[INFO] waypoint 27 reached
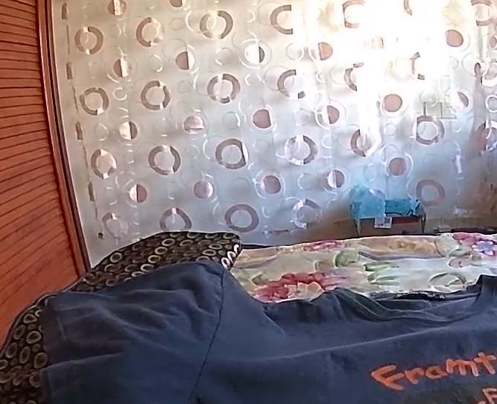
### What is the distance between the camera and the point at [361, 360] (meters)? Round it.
0.4 metres

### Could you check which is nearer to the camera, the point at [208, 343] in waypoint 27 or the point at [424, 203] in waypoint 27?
the point at [208, 343] in waypoint 27

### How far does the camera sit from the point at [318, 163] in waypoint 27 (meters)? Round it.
2.2 metres

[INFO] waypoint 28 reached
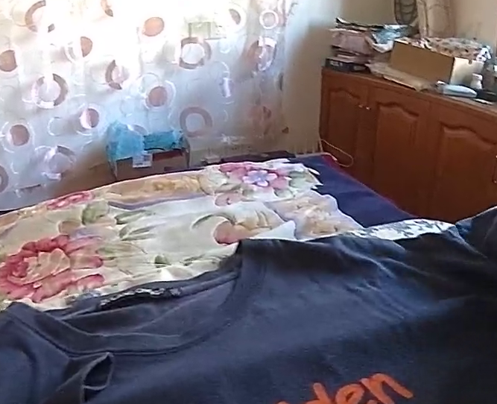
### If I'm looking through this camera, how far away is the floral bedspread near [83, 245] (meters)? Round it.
1.0 metres

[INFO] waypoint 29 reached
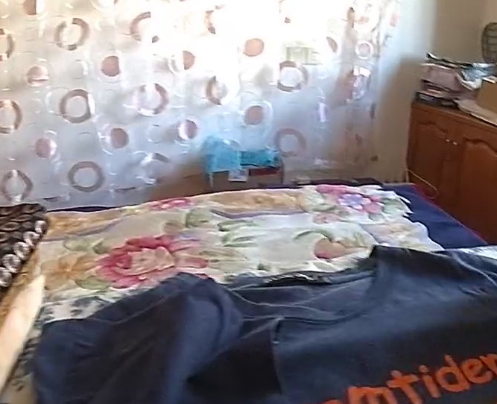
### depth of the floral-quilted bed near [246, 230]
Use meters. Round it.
1.2 metres

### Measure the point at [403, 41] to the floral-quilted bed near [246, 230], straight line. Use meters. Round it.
1.5 metres

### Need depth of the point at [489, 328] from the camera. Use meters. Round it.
0.3 metres

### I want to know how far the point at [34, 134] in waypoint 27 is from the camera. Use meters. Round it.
1.1 metres

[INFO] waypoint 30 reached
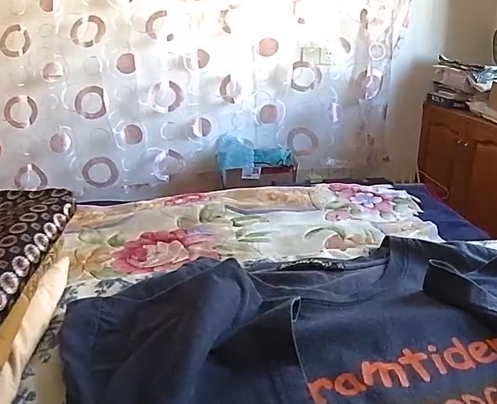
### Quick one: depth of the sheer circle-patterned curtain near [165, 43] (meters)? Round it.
1.9 metres

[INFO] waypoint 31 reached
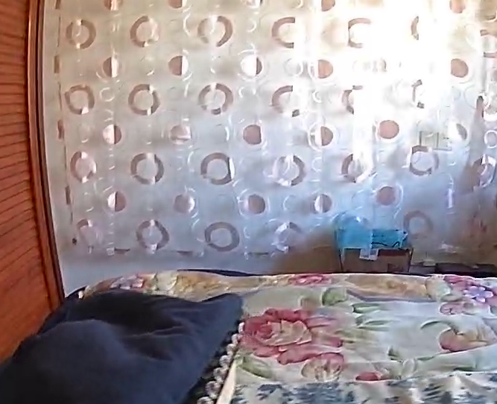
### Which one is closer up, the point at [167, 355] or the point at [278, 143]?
the point at [167, 355]

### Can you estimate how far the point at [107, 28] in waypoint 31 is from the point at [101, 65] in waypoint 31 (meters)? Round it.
0.2 metres

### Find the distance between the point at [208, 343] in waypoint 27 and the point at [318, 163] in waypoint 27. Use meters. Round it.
1.9 metres

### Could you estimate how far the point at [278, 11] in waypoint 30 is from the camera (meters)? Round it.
1.9 metres

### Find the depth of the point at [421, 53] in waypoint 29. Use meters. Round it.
2.1 metres

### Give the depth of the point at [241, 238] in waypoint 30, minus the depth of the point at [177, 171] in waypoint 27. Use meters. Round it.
-1.1 metres

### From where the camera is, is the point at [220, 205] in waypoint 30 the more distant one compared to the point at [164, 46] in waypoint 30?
no

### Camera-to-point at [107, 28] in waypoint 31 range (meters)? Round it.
1.9 metres

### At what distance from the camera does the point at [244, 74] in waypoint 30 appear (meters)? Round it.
2.0 metres

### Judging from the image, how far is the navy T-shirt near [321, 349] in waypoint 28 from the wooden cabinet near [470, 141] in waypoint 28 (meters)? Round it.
1.4 metres

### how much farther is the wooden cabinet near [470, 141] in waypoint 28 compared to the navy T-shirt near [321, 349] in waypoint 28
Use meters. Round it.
1.2 metres

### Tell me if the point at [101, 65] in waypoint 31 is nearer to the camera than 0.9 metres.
no

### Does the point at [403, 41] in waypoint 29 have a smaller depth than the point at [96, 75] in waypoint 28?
no

